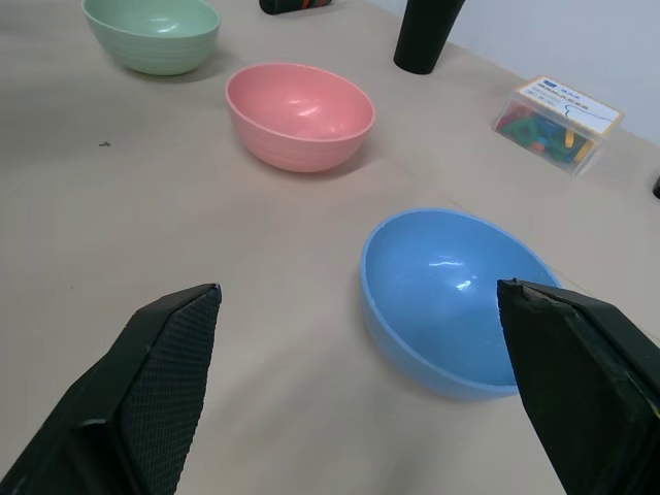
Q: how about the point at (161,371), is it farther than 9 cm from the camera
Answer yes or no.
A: No.
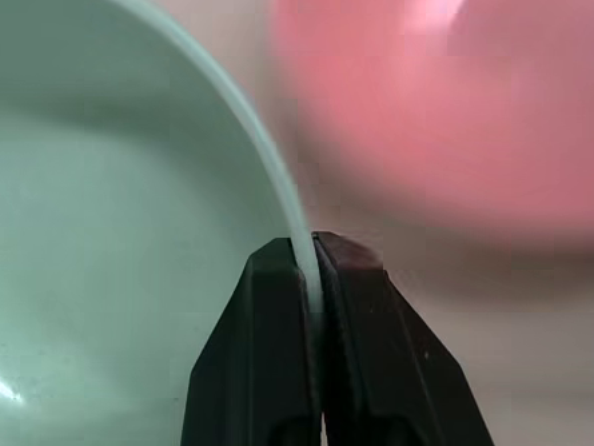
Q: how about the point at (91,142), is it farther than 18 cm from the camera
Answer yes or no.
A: No.
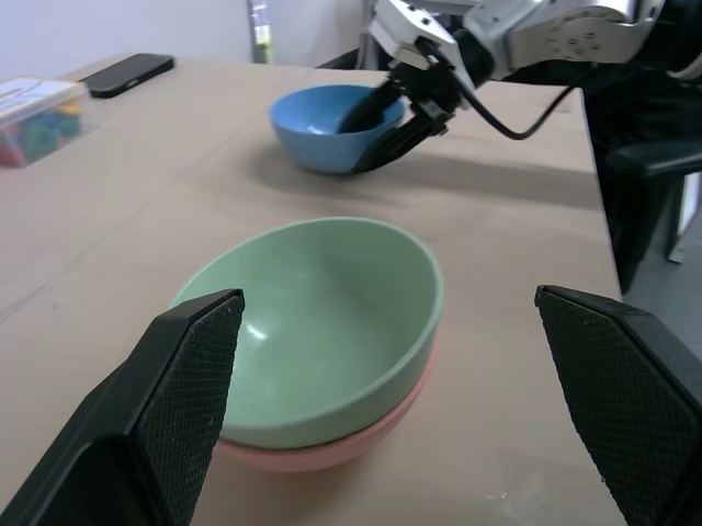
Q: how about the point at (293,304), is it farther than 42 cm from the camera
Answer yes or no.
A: No.
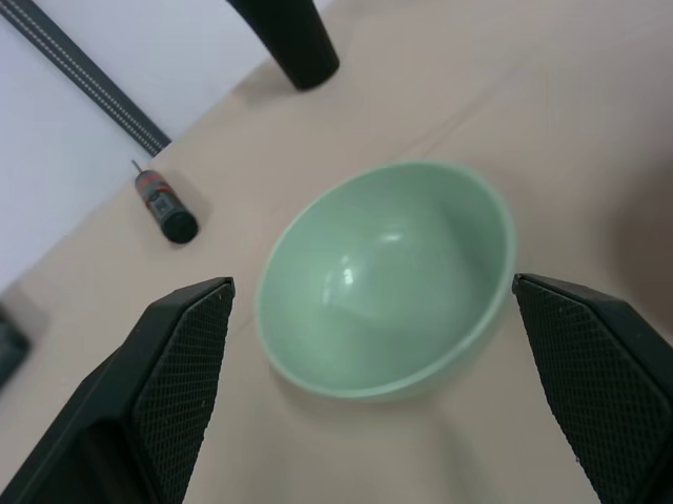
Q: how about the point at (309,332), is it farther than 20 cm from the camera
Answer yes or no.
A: Yes.
